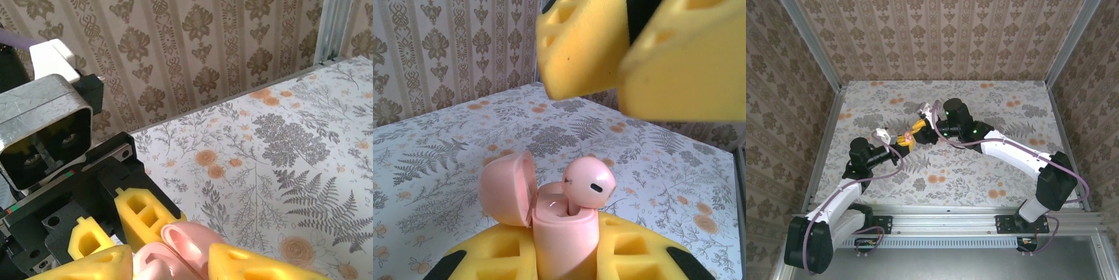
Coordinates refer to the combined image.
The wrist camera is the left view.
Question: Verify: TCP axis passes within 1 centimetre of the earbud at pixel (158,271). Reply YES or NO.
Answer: NO

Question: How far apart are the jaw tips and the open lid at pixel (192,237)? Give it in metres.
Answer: 0.029

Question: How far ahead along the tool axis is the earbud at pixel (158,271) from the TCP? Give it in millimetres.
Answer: 13

